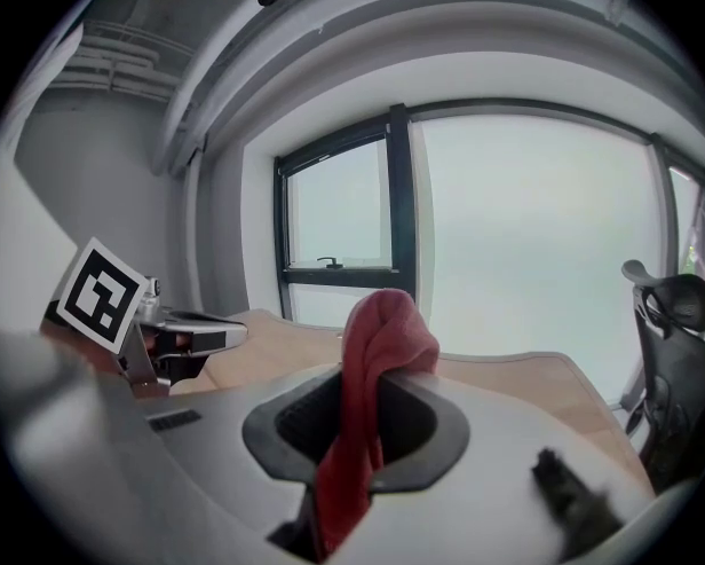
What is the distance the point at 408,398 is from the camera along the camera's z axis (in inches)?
2.62

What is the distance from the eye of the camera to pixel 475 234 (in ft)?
2.136

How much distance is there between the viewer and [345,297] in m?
1.057

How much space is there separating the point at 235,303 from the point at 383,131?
1.430m

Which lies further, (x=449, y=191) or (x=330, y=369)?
(x=449, y=191)

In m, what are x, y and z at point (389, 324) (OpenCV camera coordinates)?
(0.020, 0.023, 0.091)

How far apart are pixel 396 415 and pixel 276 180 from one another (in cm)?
142.5

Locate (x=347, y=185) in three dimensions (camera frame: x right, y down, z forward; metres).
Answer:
(-0.033, -0.564, 0.924)

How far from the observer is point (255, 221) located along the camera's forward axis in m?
1.024

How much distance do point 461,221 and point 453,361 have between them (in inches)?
23.79

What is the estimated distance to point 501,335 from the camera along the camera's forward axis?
635mm

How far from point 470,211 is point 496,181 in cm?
18.5

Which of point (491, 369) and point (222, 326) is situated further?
point (491, 369)

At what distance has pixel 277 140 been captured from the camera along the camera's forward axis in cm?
86.5

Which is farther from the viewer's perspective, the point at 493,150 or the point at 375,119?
the point at 375,119

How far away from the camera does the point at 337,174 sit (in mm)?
937

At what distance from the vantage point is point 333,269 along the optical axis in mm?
1028
